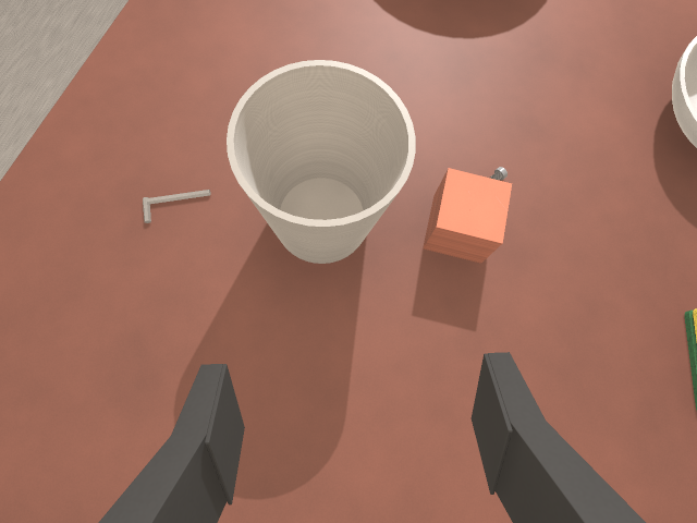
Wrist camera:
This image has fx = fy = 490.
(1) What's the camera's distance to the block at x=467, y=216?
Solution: 26.1 centimeters
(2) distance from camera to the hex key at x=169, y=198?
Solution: 29.0 centimeters
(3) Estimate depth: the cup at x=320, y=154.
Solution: 27.7 centimeters
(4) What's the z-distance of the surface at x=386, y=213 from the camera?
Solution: 29.8 centimeters
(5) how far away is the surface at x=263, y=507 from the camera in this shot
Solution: 24.7 centimeters
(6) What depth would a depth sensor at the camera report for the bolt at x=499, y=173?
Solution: 30.3 centimeters
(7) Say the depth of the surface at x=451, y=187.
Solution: 26.5 centimeters
